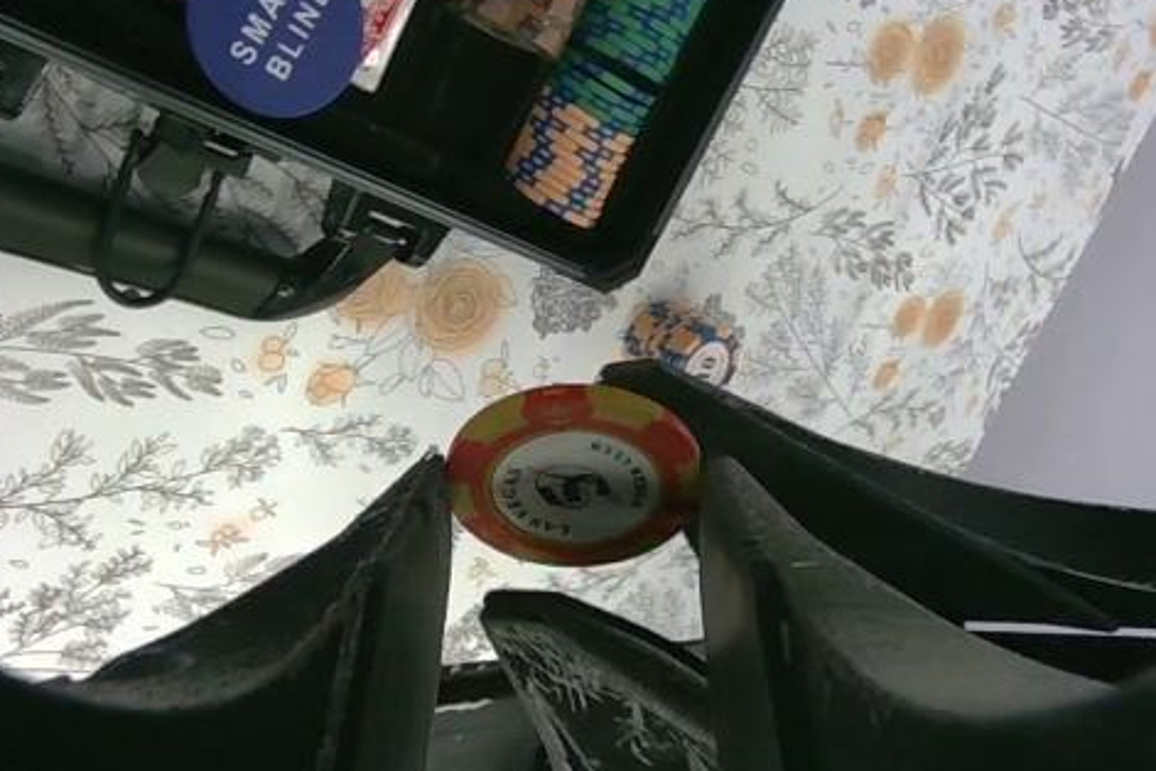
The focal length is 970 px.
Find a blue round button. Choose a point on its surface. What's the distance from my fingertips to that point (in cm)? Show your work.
Where the fingertips would meet: pixel (573, 486), depth ≈ 14.9 cm
Blue round button: pixel (273, 13), depth ≈ 24.8 cm
Forward = object depth - fingertip depth = 24.8 - 14.9 = 9.9 cm
Right of the fingertips ≈ -7.9 cm
Down from the fingertips ≈ -10.9 cm
Total distance = √(forward² + right² + down²) = √(9.9² + (-7.9)² + (-10.9)²) = 16.7 cm
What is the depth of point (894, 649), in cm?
7.6
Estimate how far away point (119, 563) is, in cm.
33.9
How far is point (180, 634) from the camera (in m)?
0.082
